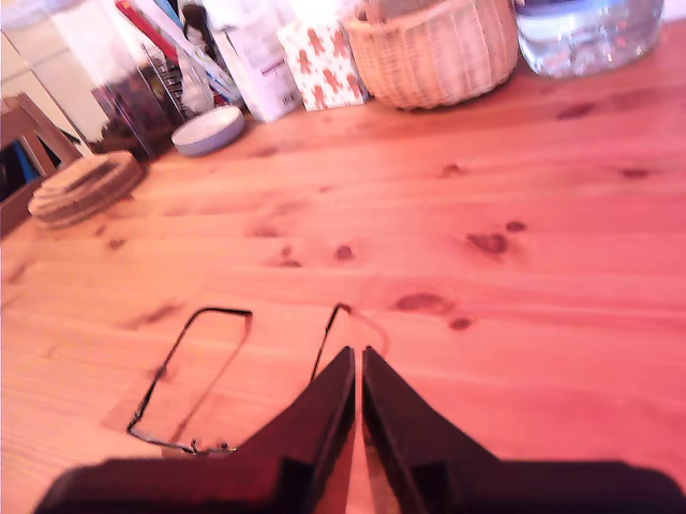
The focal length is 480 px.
- Can you see the table? Yes or no?
- yes
- Depth estimate for point <508, 203>, please. Measure in cm.
- 42.1 cm
